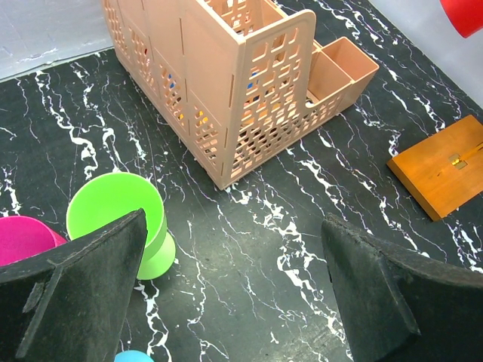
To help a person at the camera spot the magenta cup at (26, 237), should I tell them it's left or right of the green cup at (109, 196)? Left
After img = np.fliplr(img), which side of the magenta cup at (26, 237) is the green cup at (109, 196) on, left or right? Left
